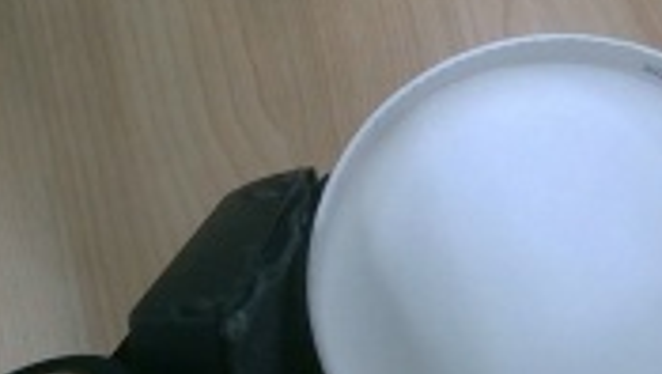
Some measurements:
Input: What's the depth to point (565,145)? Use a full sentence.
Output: Point (565,145) has a depth from the camera of 87 millimetres.
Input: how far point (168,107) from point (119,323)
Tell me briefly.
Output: Straight-line distance, point (168,107) to point (119,323): 76 millimetres.
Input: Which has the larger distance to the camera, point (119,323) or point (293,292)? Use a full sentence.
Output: Of point (119,323) and point (293,292), the one farther from the camera is point (119,323).
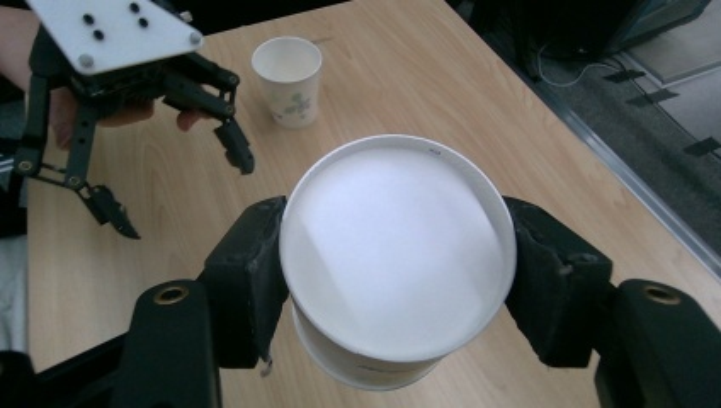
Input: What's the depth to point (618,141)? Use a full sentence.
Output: Point (618,141) has a depth from the camera of 1314 millimetres.
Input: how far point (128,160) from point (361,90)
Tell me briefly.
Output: Straight-line distance, point (128,160) to point (361,90): 285 millimetres.
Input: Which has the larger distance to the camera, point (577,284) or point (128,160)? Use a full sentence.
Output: Of point (577,284) and point (128,160), the one farther from the camera is point (128,160).
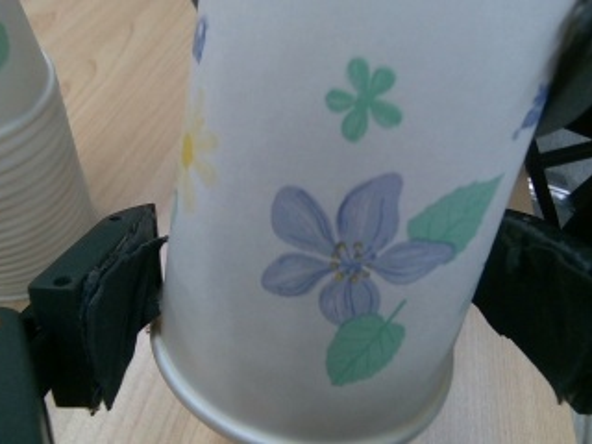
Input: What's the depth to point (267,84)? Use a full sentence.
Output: Point (267,84) has a depth from the camera of 54 millimetres.
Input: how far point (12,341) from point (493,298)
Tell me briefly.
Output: Straight-line distance, point (12,341) to point (493,298): 96 millimetres.
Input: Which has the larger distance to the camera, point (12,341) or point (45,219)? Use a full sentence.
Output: Of point (12,341) and point (45,219), the one farther from the camera is point (45,219).
